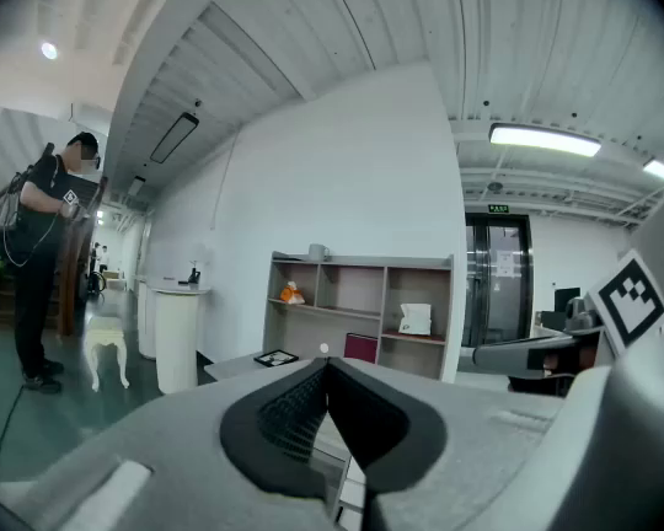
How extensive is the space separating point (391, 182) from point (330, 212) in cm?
37.2

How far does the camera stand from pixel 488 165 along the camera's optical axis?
1707mm

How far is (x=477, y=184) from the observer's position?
6.986 feet

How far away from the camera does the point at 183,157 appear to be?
7.177 feet

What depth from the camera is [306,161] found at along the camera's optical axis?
1180mm

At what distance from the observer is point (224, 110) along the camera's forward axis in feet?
4.92

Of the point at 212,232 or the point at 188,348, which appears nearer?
the point at 188,348

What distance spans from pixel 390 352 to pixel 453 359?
0.912 ft

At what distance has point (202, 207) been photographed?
5.917 ft

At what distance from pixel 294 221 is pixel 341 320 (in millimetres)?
661

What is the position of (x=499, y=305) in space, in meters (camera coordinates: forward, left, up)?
(2.446, -2.803, -0.659)

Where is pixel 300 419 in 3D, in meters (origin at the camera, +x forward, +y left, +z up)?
(0.075, 0.015, -0.076)

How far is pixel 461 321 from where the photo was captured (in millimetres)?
664

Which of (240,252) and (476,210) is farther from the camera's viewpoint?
(476,210)

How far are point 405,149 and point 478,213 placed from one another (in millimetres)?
2984

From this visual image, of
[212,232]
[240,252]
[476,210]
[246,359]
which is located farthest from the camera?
[476,210]

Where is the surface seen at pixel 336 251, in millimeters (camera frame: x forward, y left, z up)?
(985, -23, 76)

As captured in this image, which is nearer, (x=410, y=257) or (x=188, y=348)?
(x=410, y=257)

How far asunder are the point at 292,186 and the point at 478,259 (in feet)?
10.52

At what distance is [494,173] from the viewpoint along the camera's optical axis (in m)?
1.80

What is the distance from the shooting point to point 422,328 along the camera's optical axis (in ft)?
2.25

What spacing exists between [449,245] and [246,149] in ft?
6.34

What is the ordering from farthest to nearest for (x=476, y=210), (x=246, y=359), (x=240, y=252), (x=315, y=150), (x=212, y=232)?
1. (x=476, y=210)
2. (x=212, y=232)
3. (x=240, y=252)
4. (x=315, y=150)
5. (x=246, y=359)
